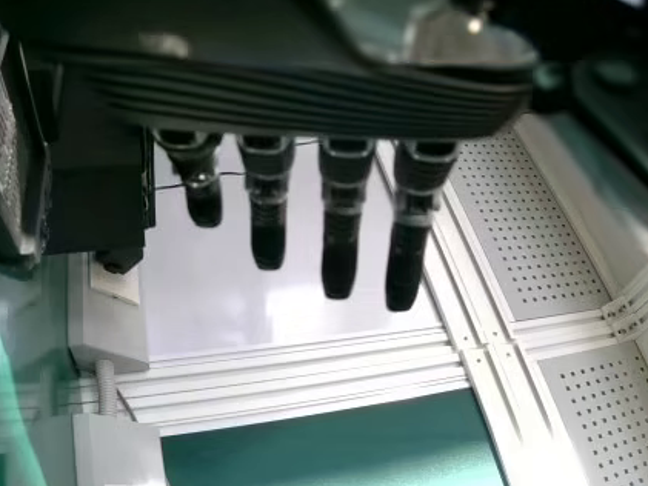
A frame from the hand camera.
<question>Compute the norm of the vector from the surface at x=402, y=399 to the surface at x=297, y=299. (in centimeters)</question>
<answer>20.4 centimeters.</answer>
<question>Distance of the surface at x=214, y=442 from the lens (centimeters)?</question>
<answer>68.9 centimeters.</answer>
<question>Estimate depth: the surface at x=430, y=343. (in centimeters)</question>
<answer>82.9 centimeters.</answer>
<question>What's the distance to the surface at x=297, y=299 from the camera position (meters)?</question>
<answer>0.847 meters.</answer>
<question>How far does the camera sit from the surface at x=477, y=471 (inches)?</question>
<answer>28.2 inches.</answer>
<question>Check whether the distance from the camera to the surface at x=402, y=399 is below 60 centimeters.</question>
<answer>Nope.</answer>
